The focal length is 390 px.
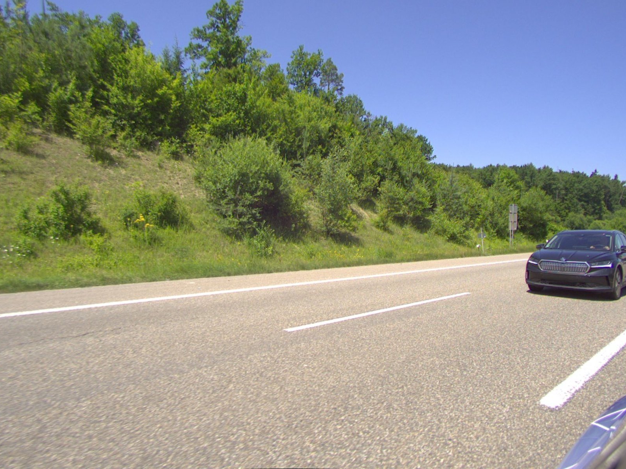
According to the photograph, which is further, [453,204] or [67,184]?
[453,204]

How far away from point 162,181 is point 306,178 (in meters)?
10.8

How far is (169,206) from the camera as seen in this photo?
1730 cm

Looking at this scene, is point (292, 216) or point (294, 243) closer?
point (294, 243)

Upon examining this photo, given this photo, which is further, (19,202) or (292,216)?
(292,216)

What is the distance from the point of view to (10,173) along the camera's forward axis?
1559 cm

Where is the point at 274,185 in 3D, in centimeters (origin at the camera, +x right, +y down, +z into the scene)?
(-210, -260, 2107)

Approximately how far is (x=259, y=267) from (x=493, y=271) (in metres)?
8.75

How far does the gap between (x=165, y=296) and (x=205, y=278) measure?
3.28 m

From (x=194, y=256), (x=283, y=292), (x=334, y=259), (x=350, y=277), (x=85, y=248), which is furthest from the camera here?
(x=334, y=259)

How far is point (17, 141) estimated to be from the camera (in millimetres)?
17324

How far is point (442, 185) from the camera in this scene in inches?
1413

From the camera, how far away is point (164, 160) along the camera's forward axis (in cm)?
2280

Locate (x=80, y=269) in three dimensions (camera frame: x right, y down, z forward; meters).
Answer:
(-6.73, 0.99, 10.93)

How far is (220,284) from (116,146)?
50.6 ft

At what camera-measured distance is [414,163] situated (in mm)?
36195

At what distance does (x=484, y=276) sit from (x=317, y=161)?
1685 cm

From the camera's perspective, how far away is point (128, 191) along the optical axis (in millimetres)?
18115

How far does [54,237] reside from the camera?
13.6 m

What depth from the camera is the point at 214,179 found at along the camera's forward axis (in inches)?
800

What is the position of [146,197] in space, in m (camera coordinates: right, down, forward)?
(-8.10, -1.74, 18.46)

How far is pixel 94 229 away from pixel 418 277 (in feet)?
40.8

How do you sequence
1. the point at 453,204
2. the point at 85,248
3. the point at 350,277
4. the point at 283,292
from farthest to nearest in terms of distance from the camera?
the point at 453,204 → the point at 85,248 → the point at 350,277 → the point at 283,292
